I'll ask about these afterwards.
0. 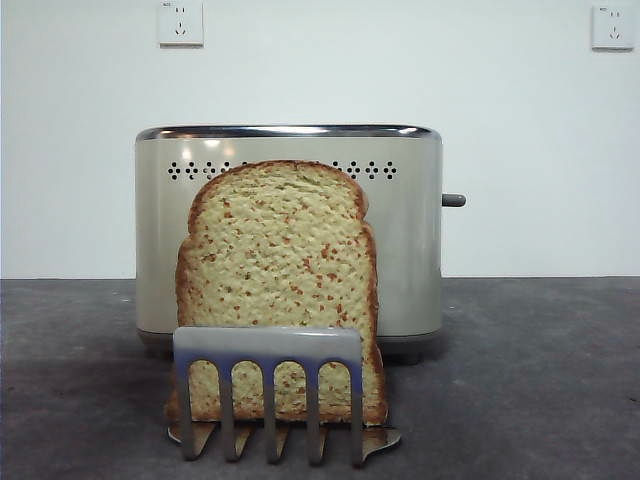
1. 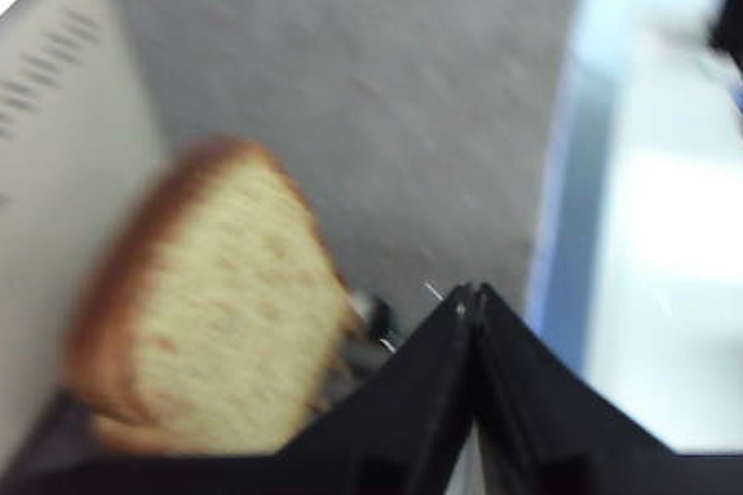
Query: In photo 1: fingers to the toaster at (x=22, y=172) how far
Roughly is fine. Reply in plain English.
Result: Around 21cm, I'd say.
